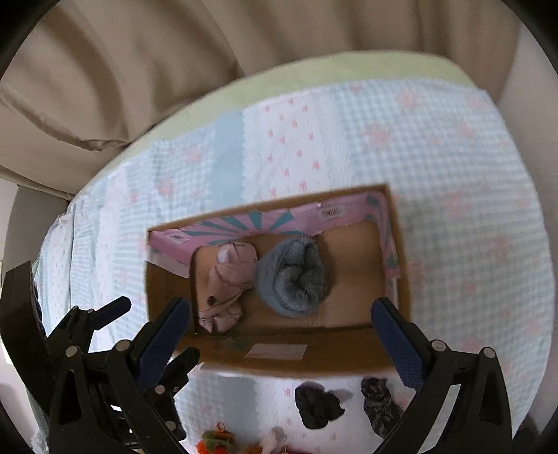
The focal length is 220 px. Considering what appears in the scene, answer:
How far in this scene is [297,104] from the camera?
1.110 ft

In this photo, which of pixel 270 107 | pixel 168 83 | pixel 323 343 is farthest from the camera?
pixel 168 83

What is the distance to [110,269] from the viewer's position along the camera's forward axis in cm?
45.2

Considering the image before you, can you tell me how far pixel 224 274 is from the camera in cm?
29.2

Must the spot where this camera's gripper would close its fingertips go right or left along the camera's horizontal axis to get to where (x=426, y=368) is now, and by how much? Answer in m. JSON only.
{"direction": "right", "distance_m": 0.053}

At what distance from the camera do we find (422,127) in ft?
0.833

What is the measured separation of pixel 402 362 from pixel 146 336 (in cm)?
10.8

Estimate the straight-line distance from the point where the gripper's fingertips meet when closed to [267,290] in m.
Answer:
0.105

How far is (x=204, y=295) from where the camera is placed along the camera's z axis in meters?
0.321

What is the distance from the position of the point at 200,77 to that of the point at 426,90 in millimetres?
545

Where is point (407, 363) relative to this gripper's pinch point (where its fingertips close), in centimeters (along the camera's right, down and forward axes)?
(5.1, 1.5, -6.5)

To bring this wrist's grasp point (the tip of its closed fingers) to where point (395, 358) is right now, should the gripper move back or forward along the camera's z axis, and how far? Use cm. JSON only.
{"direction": "back", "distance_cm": 5.4}

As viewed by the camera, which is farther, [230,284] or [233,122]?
[233,122]

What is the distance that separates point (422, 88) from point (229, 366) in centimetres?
52.3

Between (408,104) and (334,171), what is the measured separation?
19.7cm

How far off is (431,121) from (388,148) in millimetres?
108

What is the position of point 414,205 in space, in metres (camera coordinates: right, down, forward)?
(0.180, -0.042, 0.245)

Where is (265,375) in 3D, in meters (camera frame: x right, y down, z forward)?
(-0.014, 0.131, 0.171)

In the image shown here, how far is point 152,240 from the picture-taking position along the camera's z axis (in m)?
0.268

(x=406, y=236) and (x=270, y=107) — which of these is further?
(x=270, y=107)

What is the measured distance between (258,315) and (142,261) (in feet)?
0.993

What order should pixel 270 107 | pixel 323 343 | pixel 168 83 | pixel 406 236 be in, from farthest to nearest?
pixel 168 83, pixel 270 107, pixel 406 236, pixel 323 343

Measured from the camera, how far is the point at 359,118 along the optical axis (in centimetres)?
29.4

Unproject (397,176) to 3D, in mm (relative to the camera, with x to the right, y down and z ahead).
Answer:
(164, -85, 260)

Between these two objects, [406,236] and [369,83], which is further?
[369,83]

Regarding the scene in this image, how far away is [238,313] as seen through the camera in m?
0.290

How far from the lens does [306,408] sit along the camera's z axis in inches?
8.73
